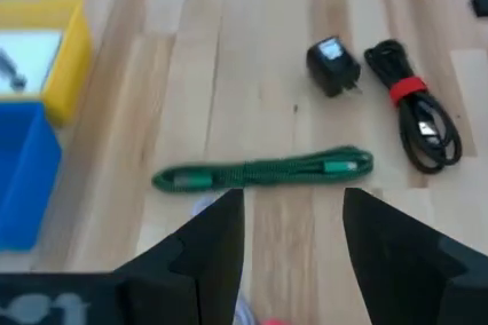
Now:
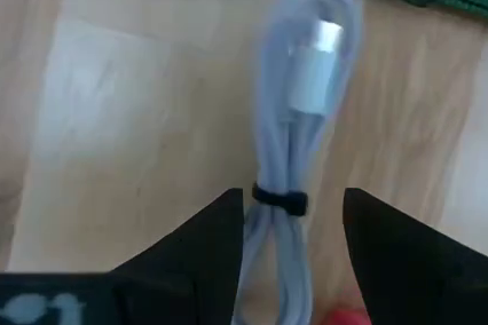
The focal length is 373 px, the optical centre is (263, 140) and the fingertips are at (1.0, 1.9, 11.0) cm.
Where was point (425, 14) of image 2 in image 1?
[278, 188]
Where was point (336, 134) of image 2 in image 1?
[253, 250]
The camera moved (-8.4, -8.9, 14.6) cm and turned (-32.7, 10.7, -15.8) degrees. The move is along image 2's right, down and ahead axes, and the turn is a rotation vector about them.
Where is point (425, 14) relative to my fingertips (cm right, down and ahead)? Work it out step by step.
Match in image 1: (278, 188)
Lens distortion: small
With the camera's turn undone = (278, 188) rotated by (32.7, -10.7, 15.8) degrees = (222, -43)
Disparity in x = 222 - 425 = -203 px
Pixels from centre = 222 - 263 = -41 px
Depth = (focal length * move right - pixels from centre * move ahead) / disparity = (373 * (-8.4) - (-41) * 14.6) / (-203) = (-3133.2 - (-598.6)) / (-203) = -2534.6 / (-203) = 12.5 cm
Right of the camera = (x - centre x) * depth / focal length = (425 - 263) * 12.5 / 373 = 5.4 cm
Down from the camera = (y - centre y) * depth / focal length = (14 - 140) * 12.5 / 373 = -4.2 cm
Offset = (right, down, depth) - fingertips = (5.4, -4.2, 12.5) - (1.0, 1.9, 11.0) = (4.4, -6.1, 1.5) cm
Is that point where the fingertips would close? no
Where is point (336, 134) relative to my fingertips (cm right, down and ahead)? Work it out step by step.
Match in image 1: (253, 250)
Lens distortion: small
With the camera's turn undone = (253, 250) rotated by (32.7, -10.7, 15.8) degrees = (181, 16)
Disparity in x = 181 - 336 = -155 px
Pixels from centre = 181 - 263 = -82 px
Depth = (focal length * move right - pixels from centre * move ahead) / disparity = (373 * (-8.4) - (-82) * 14.6) / (-155) = (-3133.2 - (-1197.2)) / (-155) = -1936 / (-155) = 12.5 cm
Right of the camera = (x - centre x) * depth / focal length = (336 - 263) * 12.5 / 373 = 2.4 cm
Down from the camera = (y - centre y) * depth / focal length = (134 - 140) * 12.5 / 373 = -0.2 cm
Offset = (right, down, depth) - fingertips = (2.4, -0.2, 12.5) - (1.0, 1.9, 11.0) = (1.4, -2.1, 1.5) cm
Is that point where the fingertips would close? no
